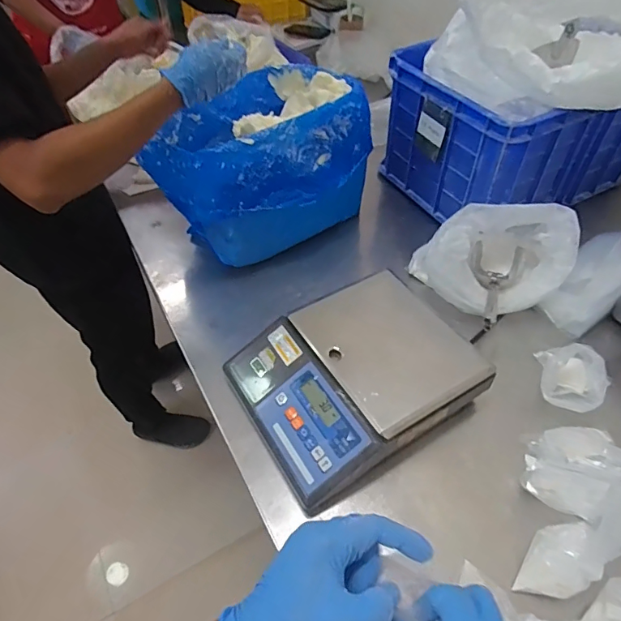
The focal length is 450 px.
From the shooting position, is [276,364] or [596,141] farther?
[596,141]

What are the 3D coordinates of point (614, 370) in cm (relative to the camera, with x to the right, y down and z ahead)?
(51.9, 10.2, 77.0)

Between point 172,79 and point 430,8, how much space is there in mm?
1064

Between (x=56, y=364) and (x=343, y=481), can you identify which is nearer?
(x=343, y=481)

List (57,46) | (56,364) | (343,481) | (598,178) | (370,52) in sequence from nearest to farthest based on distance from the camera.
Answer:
(343,481)
(598,178)
(57,46)
(370,52)
(56,364)

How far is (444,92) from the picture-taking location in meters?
0.81

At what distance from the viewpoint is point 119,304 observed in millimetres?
1213

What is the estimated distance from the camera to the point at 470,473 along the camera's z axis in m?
0.63

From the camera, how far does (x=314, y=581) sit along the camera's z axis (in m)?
0.32

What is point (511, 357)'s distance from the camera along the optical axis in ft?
2.43

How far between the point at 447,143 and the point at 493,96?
0.354 ft

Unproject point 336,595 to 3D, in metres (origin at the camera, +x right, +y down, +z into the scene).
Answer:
(0.019, 0.201, 0.318)

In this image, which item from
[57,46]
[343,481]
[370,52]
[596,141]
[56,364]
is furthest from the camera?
[56,364]

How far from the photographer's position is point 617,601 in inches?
19.22

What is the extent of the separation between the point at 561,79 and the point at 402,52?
1.080 feet

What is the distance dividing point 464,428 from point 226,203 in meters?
0.52

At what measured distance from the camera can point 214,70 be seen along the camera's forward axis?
62.8cm

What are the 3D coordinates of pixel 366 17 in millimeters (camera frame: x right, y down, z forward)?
(208, -1096, 1689)

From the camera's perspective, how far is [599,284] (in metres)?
0.79

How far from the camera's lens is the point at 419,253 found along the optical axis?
868 mm

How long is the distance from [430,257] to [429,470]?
334 mm

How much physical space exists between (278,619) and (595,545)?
39.1 cm

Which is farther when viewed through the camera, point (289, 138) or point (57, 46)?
point (57, 46)
